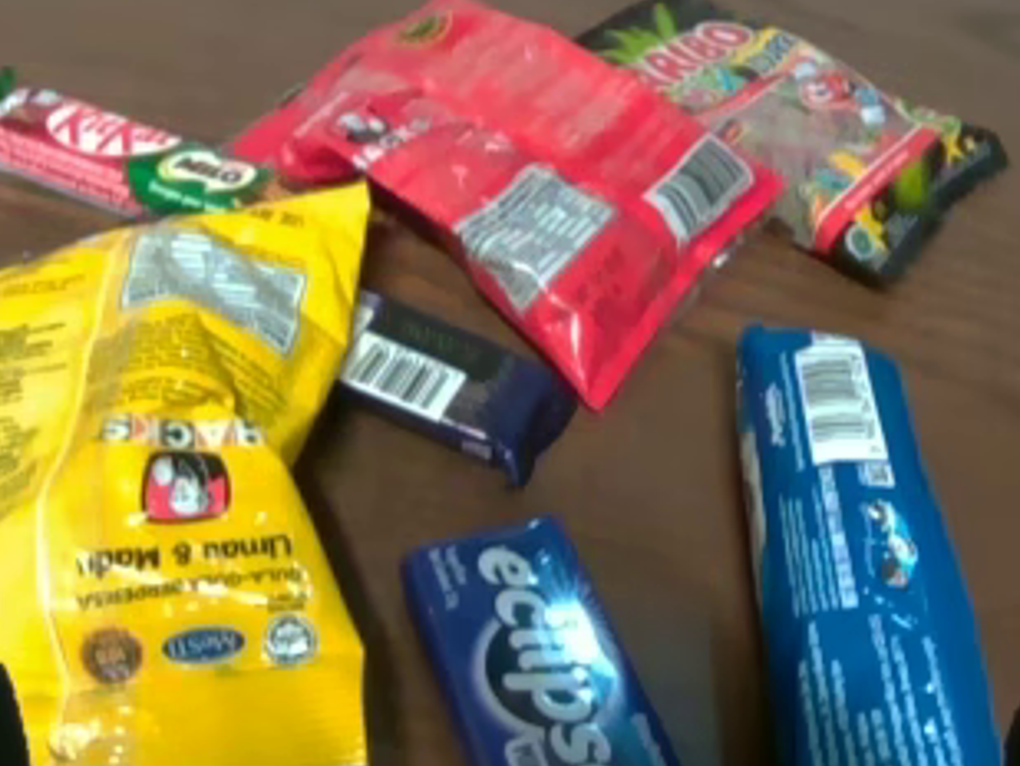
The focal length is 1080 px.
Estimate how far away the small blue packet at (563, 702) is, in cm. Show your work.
True size ≈ 3.8 cm
Opposite edges: (462, 740), (635, 676)
Size in the image = √((635 − 462)² + (740 − 676)²) = 184 px
Distance from the camera = focal length × true size ÷ size in the image = 1080 × 3.8 ÷ 184 = 22.3 cm
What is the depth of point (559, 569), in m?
0.240
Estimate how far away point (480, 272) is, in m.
0.301
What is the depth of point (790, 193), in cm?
35.6
